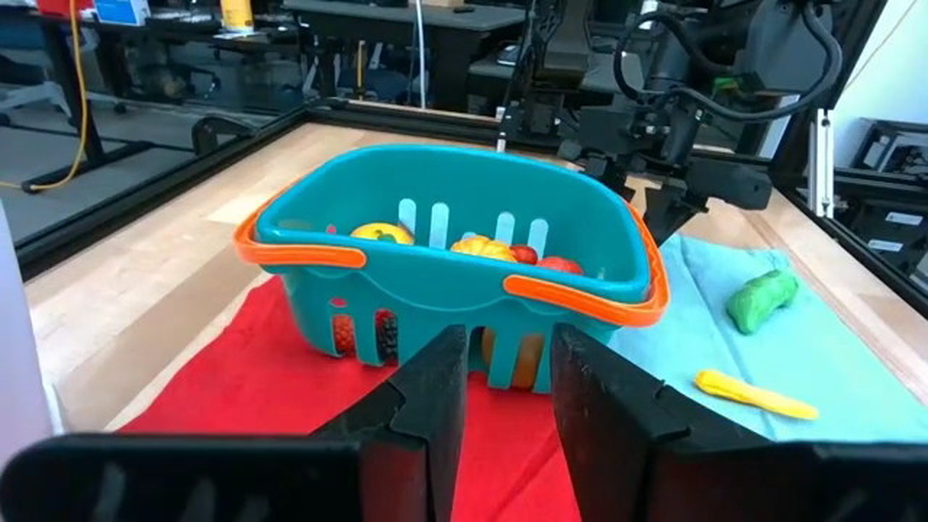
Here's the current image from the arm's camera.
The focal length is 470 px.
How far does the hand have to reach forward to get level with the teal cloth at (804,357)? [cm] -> Approximately 20.7 cm.
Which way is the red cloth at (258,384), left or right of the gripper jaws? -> Left, no doubt.
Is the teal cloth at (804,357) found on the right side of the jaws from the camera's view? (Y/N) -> Y
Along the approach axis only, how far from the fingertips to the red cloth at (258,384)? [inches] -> 5.4 in ahead.
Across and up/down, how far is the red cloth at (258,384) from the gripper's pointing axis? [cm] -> The sideways and vertical offset from the gripper's axis to the red cloth at (258,384) is 13.4 cm left and 10.4 cm down.
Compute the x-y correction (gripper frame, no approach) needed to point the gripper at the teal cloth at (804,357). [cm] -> Move the gripper 23.9 cm right and 12.7 cm down.
